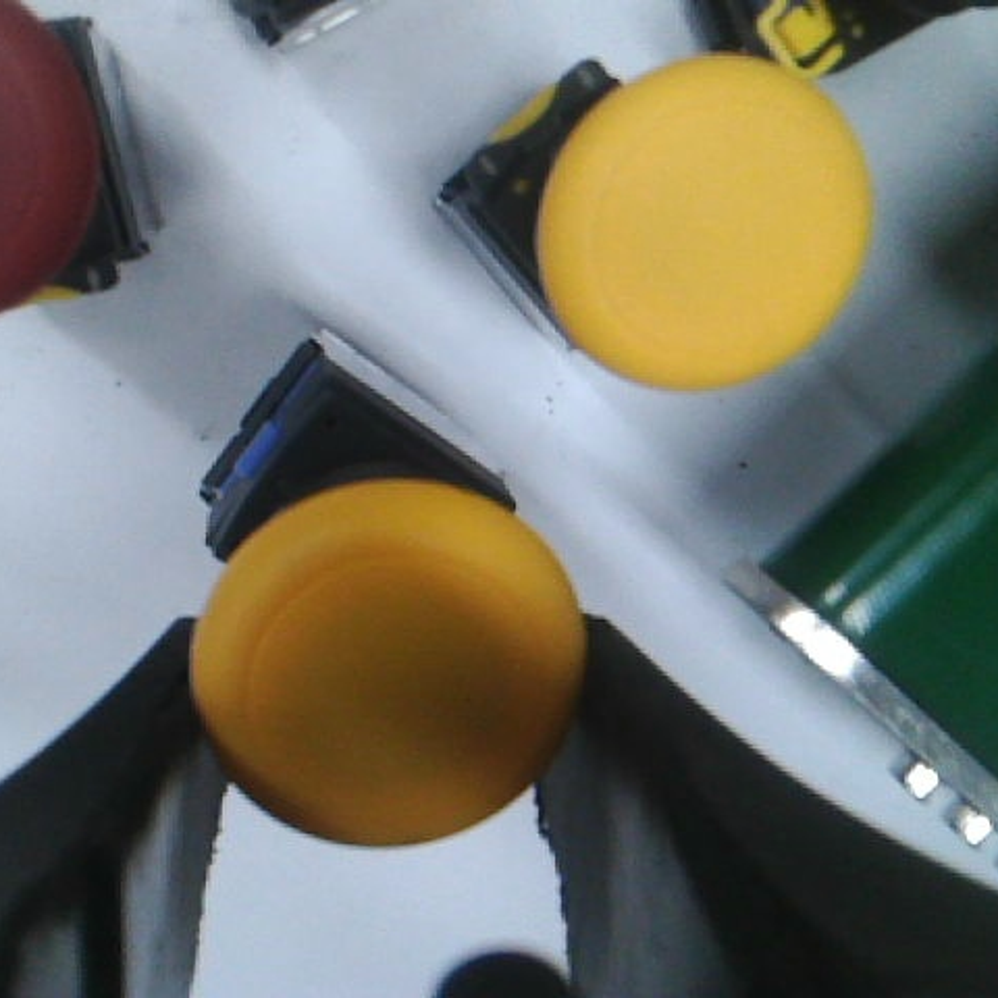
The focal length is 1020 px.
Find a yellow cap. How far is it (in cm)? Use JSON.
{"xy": [707, 202], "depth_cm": 11.7}
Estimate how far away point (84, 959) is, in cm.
6.6
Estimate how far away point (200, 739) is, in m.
0.097
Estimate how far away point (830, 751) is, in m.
0.230
